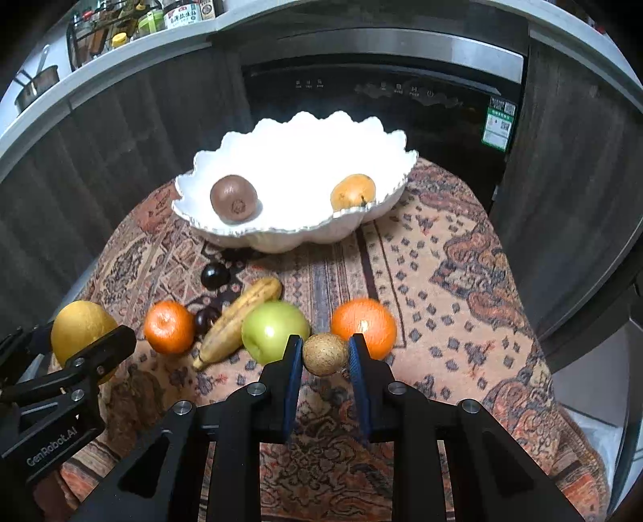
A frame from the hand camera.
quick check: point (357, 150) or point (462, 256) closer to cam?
point (462, 256)
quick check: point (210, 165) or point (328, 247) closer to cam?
point (328, 247)
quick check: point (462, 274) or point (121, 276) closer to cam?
point (462, 274)
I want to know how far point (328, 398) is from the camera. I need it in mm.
approximately 161 millimetres
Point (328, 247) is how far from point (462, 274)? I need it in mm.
approximately 135 millimetres
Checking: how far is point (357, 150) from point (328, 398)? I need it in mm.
approximately 311 millimetres
